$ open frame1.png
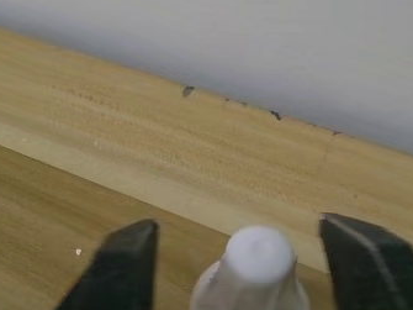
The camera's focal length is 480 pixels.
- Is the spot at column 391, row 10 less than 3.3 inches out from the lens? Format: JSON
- {"result": false}
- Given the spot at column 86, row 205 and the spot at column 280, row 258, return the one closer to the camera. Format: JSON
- {"result": "spot at column 280, row 258"}
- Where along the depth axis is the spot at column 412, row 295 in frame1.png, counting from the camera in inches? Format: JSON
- {"result_in": 2.6}
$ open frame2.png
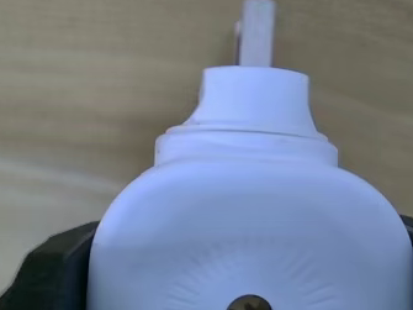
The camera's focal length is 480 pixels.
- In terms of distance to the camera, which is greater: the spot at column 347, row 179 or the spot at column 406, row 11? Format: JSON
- {"result": "spot at column 406, row 11"}
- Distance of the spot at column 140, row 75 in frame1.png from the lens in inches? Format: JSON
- {"result_in": 7.9}
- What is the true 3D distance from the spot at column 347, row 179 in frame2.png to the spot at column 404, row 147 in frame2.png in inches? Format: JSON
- {"result_in": 1.8}
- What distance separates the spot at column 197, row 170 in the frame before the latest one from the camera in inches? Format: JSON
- {"result_in": 6.4}
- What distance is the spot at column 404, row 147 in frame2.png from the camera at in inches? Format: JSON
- {"result_in": 4.6}
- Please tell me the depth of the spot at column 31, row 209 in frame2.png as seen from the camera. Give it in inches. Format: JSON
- {"result_in": 4.7}
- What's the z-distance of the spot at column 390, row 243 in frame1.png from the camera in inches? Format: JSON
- {"result_in": 3.0}
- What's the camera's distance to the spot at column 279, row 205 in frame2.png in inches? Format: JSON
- {"result_in": 3.0}
